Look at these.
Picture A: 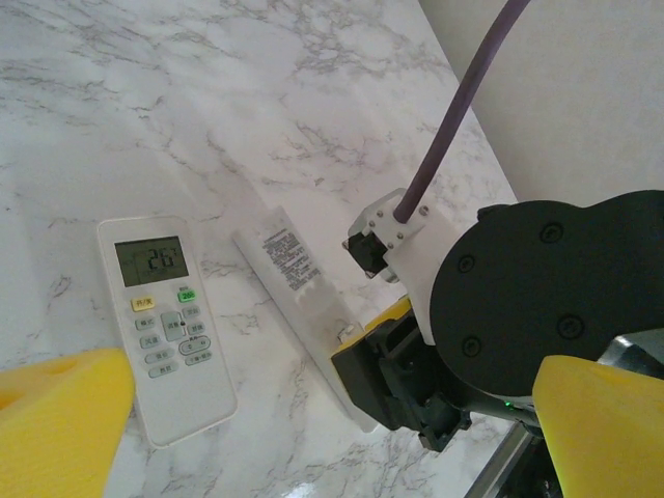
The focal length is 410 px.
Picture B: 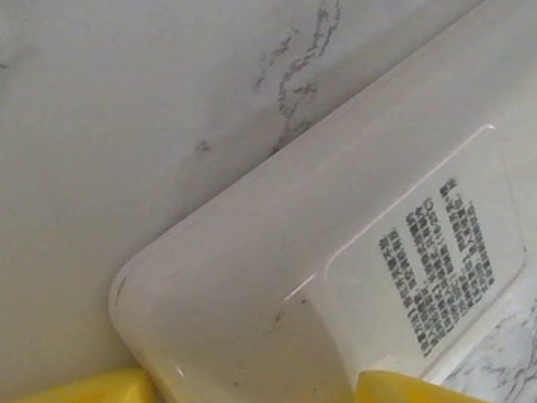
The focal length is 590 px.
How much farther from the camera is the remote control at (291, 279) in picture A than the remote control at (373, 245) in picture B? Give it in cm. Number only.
21

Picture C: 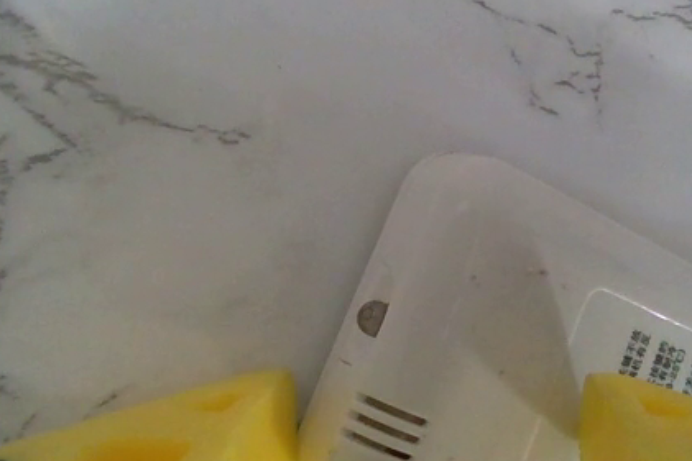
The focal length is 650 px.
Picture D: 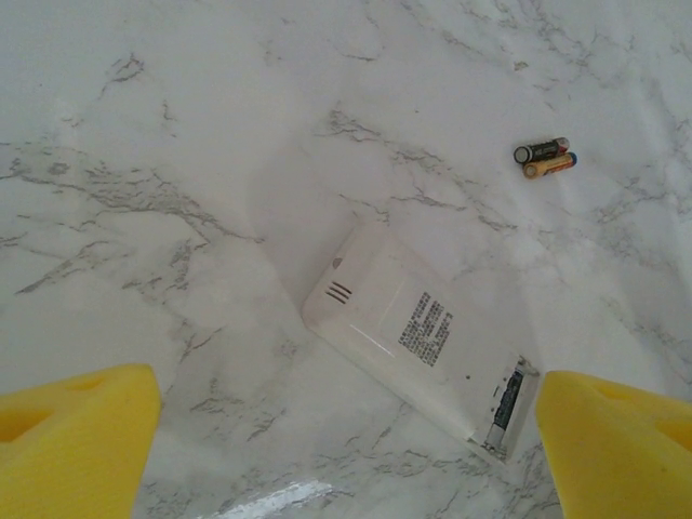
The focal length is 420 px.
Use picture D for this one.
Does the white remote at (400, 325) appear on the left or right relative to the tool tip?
right

